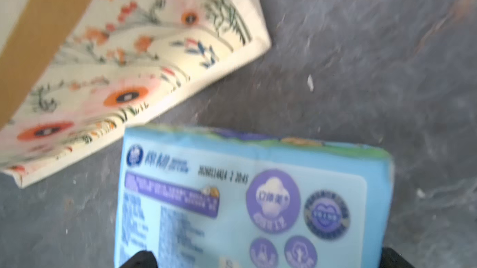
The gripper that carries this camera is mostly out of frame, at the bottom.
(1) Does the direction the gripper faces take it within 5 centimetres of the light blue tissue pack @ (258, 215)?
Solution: Yes
